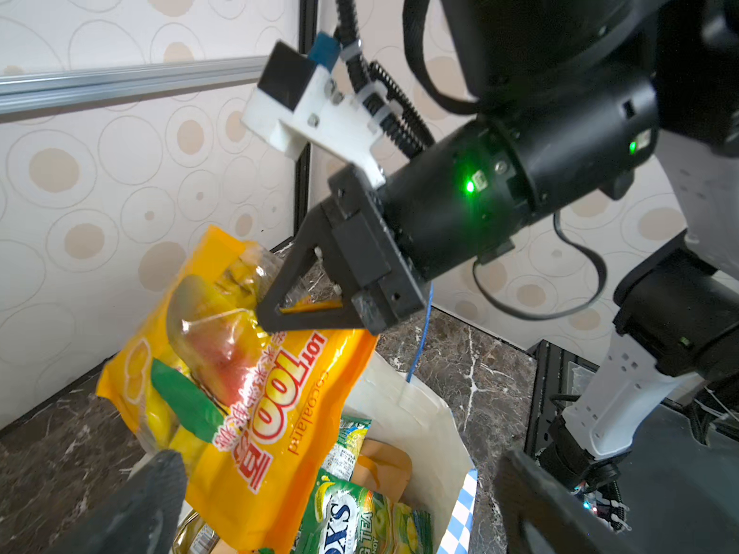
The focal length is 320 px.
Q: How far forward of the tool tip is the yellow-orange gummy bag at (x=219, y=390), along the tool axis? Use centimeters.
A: Around 8.4 cm to go.
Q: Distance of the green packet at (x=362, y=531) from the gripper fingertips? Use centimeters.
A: 27.4 cm, roughly.
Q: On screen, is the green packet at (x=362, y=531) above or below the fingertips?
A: The green packet at (x=362, y=531) appears below the fingertips in the image.
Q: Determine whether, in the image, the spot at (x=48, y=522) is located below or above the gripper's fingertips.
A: The spot at (x=48, y=522) appears below the gripper's fingertips in the image.
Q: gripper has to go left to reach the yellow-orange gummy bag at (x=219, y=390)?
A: Yes
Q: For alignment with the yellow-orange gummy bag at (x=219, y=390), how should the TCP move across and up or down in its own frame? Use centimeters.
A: Shift 7.1 cm to the left and 5.1 cm down.
